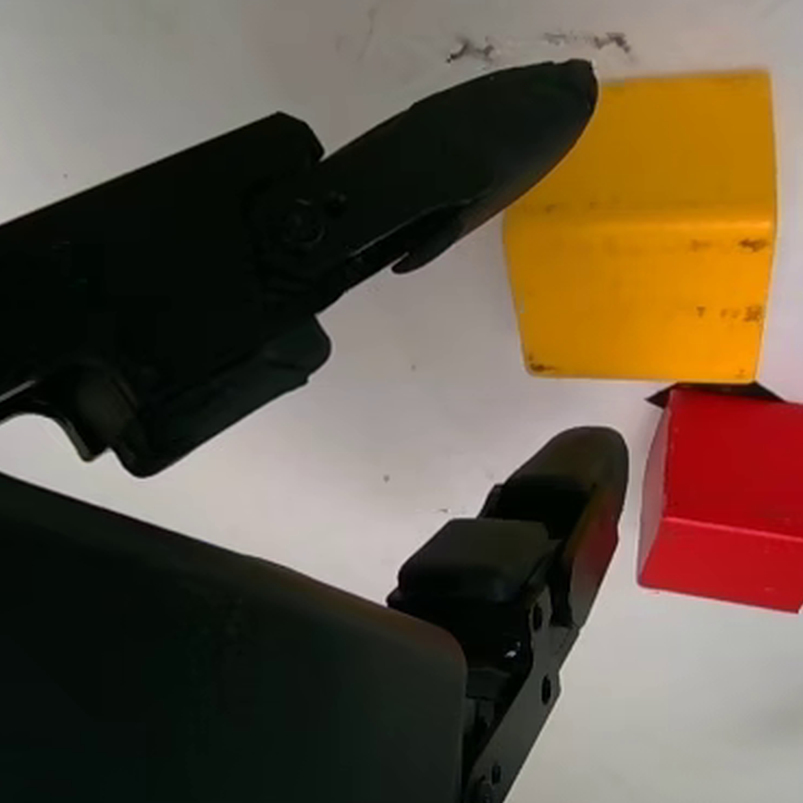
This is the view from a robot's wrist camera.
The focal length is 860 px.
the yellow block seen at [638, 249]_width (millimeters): 48
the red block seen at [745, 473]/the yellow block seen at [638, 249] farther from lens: red block
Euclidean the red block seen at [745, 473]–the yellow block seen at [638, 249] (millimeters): 108
